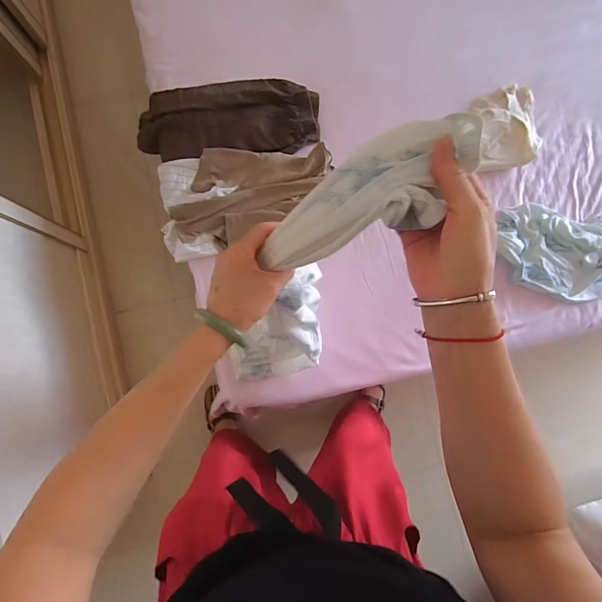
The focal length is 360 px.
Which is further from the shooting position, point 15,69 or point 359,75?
point 15,69

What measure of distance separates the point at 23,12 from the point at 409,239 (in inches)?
59.91

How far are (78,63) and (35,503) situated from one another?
6.315 ft

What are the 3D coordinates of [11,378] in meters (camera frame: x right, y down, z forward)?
(-0.591, 0.158, 0.738)

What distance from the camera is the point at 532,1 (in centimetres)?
101.8

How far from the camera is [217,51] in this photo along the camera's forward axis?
2.931ft

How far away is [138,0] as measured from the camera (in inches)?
36.16

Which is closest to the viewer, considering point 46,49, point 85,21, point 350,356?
point 350,356

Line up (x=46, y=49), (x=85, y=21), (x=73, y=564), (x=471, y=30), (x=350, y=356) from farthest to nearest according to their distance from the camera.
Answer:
(x=85, y=21) > (x=46, y=49) > (x=471, y=30) > (x=350, y=356) > (x=73, y=564)

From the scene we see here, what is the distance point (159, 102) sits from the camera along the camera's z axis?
87.5 cm

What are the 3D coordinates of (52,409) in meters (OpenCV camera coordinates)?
(-0.574, 0.250, 0.837)

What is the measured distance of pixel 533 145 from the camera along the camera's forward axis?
91.8 cm

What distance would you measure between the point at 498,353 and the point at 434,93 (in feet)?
2.864

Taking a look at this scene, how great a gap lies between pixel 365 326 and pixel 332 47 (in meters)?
0.710

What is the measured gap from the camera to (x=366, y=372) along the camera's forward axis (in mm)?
858

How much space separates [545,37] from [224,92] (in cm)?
90.7

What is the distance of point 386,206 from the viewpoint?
283 millimetres

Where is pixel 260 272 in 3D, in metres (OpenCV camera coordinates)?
(-0.040, -0.028, 0.362)

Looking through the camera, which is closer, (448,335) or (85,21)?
(448,335)

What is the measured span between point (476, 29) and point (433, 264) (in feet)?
3.619

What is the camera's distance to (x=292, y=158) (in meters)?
0.874

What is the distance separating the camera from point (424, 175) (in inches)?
11.34

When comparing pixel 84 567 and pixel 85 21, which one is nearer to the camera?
pixel 84 567
